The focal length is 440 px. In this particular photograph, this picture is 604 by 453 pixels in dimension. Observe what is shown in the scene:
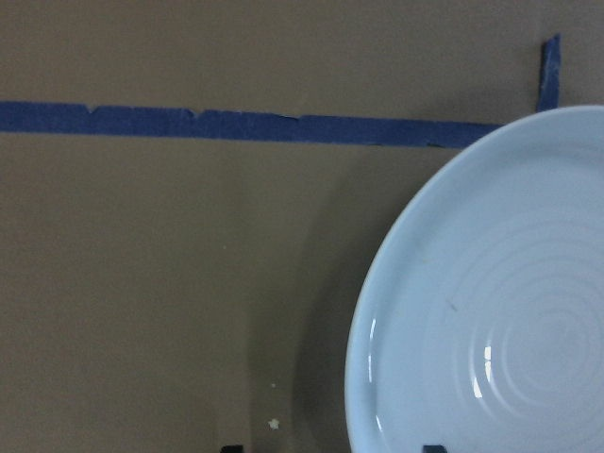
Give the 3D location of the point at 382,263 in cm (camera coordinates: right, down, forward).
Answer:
(2.7, 1.2, 15.0)

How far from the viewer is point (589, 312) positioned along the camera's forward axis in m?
0.172

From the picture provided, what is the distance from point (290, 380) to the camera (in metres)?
0.161

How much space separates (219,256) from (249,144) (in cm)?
4.0

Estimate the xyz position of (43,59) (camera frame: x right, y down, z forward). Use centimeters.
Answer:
(-8.2, -5.4, 13.9)

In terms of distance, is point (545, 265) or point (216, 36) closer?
point (216, 36)

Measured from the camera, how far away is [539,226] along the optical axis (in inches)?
6.54

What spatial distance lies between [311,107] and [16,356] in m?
0.130

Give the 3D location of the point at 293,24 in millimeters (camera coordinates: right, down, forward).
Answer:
(-3, -71, 152)

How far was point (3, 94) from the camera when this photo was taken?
0.451 ft

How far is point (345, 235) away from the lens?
0.528 ft

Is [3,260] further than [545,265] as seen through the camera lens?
No

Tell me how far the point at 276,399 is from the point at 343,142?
0.096 metres

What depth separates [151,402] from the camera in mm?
153

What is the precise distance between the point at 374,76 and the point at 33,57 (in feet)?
0.370

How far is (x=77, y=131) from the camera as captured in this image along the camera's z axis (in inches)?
5.58

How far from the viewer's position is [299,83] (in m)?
0.154

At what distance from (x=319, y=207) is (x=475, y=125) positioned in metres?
0.068

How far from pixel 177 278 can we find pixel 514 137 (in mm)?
126

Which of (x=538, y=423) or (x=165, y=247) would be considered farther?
(x=538, y=423)

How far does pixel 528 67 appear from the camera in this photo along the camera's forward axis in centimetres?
17.0
